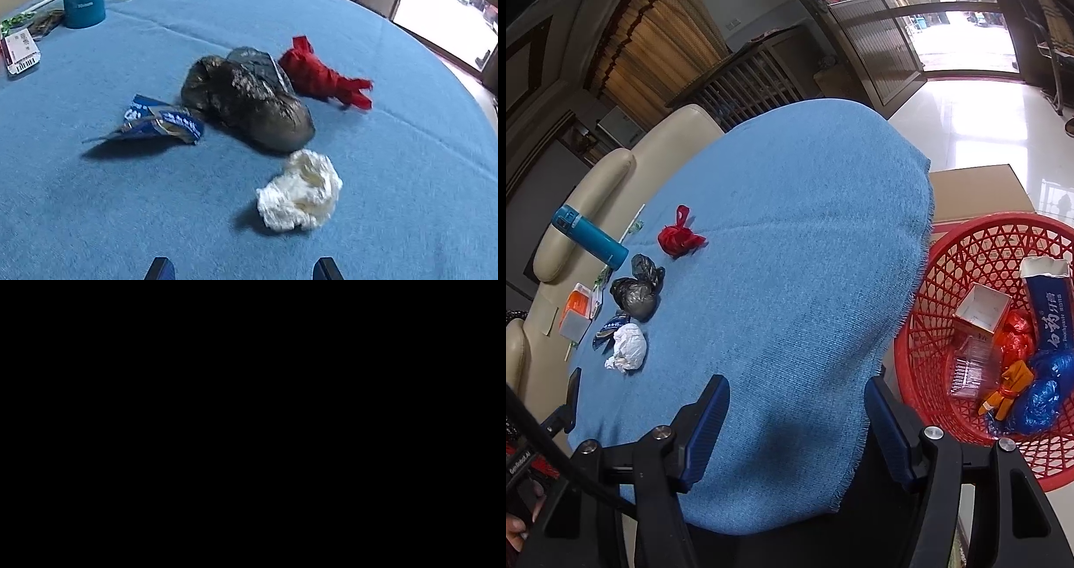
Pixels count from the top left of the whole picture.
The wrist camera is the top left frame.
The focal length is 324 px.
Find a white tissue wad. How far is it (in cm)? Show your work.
Location: (300, 197)
Edges: (269, 228), (332, 163)
Size in pixels = √((332 − 269)² + (228 − 163)²) = 91 px
True size ≈ 6.1 cm
Distance from the camera = focal length × true size / size in pixels = 324 × 6.1 / 91 = 21.7 cm
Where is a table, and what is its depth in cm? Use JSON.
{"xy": [400, 74], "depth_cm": 42.0}
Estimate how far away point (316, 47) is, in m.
0.420
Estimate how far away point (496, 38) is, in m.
1.863
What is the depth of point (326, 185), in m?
0.203
